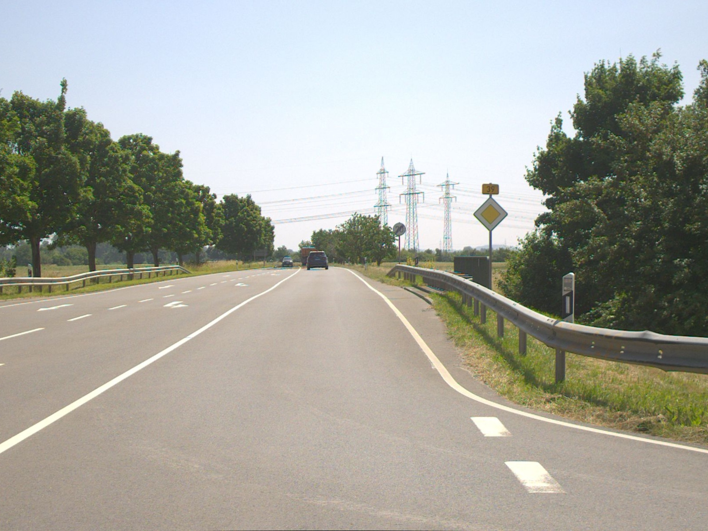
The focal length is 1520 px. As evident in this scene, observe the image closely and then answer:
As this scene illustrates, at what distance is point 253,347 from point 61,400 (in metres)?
8.33

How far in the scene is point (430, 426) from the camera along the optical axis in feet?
44.5

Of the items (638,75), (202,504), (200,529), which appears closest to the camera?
(200,529)

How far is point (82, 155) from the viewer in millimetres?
66653

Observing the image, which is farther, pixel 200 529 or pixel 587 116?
pixel 587 116

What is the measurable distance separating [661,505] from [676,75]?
156ft

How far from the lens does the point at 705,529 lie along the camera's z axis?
342 inches

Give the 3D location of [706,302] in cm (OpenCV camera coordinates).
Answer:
(808, 84, 3499)

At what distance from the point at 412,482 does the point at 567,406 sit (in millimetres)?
4952

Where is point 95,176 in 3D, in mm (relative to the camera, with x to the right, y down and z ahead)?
(-11652, -3994, 68118)

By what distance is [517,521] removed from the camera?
8850mm

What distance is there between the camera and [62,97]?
6867 cm

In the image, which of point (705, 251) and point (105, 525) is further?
point (705, 251)

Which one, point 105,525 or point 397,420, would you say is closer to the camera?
point 105,525

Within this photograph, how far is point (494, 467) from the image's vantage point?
36.5 feet

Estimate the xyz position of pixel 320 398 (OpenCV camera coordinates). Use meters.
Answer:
(-0.35, 1.39, 15.87)

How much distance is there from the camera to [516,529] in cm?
856

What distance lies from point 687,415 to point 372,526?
5.80 metres

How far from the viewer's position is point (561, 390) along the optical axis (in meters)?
16.0

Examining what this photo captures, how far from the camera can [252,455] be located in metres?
11.6

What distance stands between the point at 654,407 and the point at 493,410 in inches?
69.4

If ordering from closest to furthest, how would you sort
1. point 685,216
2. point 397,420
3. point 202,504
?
point 202,504 < point 397,420 < point 685,216

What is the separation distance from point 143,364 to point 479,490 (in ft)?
36.5
